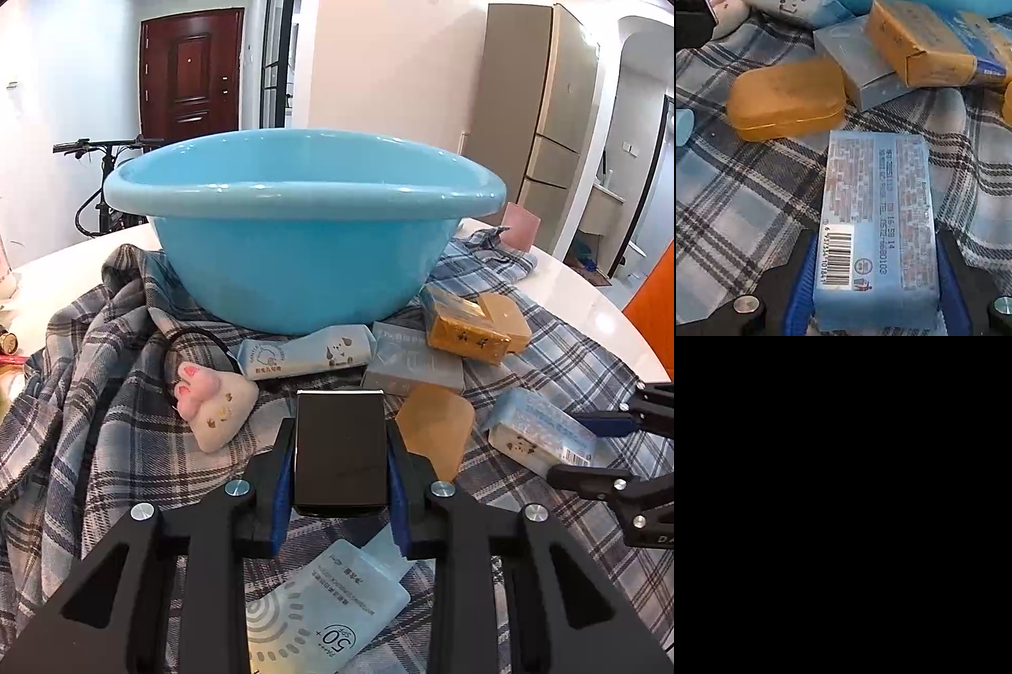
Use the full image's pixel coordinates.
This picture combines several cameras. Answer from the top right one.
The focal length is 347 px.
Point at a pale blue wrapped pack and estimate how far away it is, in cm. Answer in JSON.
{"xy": [880, 220], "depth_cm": 11.7}
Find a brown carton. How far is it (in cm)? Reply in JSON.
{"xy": [933, 45], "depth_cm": 15.2}
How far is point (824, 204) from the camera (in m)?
0.12
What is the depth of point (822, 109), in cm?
16.3
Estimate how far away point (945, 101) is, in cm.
17.8
